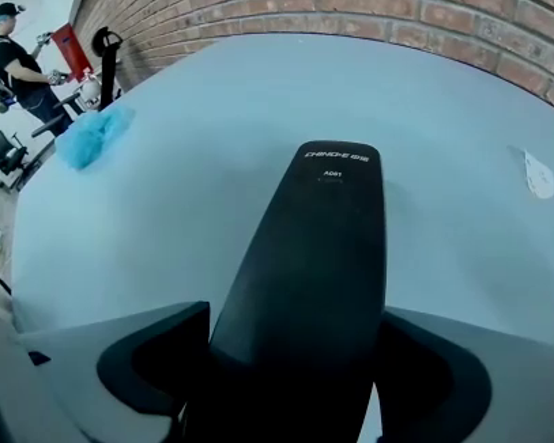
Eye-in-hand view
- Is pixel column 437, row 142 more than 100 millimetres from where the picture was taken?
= Yes
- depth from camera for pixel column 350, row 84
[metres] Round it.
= 0.23
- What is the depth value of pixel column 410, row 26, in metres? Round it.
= 0.27
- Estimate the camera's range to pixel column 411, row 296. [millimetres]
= 107
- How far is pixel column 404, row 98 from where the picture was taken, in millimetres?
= 204
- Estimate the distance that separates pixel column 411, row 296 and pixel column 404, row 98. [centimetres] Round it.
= 23
